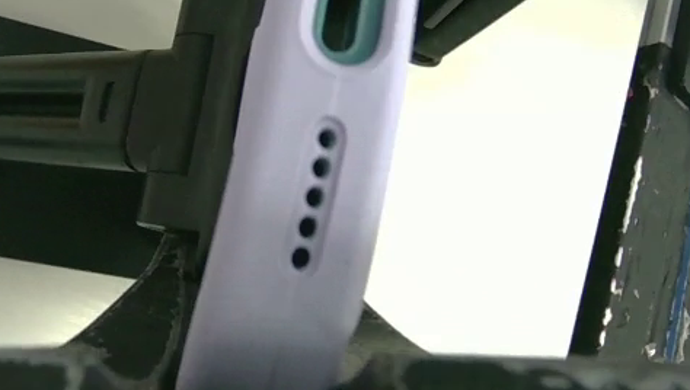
Operator: Which is closer to the camera if you compare the phone stand at (19, 149) and pixel (86, 205)? Reply in plain English.
Robot: Pretty sure it's the phone stand at (19, 149).
Operator: Pixel (564, 242) or pixel (44, 278), which one's closer? Reply in plain English.
Robot: Pixel (44, 278) is closer to the camera.
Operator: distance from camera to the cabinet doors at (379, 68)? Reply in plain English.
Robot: I can't see the cabinet doors here.
